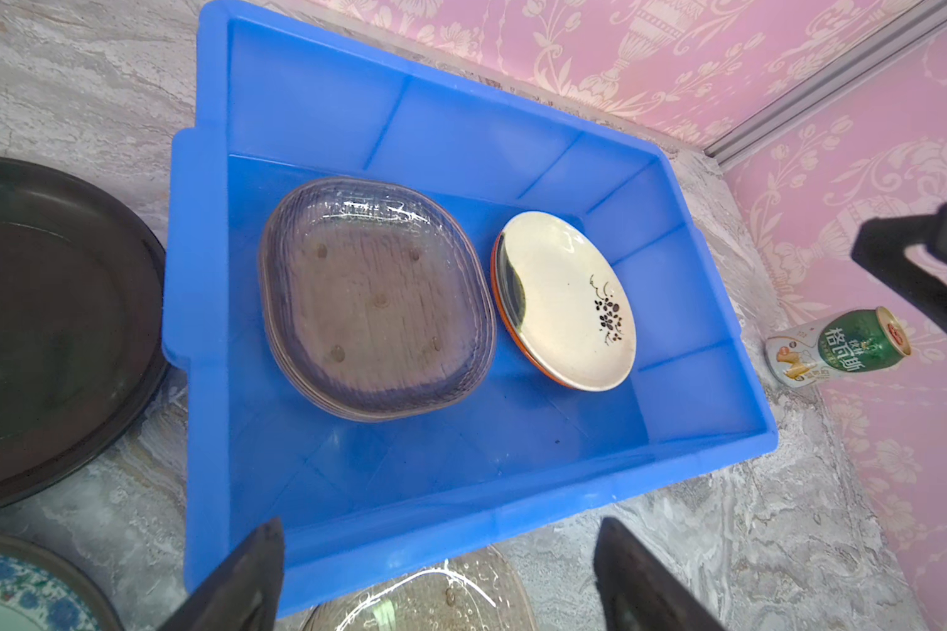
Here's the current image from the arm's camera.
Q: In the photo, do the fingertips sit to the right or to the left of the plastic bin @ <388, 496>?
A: Right
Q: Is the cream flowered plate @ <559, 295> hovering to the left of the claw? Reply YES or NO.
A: NO
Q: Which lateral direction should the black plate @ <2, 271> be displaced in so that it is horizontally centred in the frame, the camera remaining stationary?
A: Right
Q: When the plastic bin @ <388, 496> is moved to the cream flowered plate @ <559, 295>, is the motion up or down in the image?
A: Up
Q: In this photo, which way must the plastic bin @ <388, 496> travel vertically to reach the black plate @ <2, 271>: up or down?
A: Up
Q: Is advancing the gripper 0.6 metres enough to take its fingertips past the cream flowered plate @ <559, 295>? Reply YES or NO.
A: YES
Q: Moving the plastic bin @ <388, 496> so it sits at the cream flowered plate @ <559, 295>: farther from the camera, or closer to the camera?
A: Farther
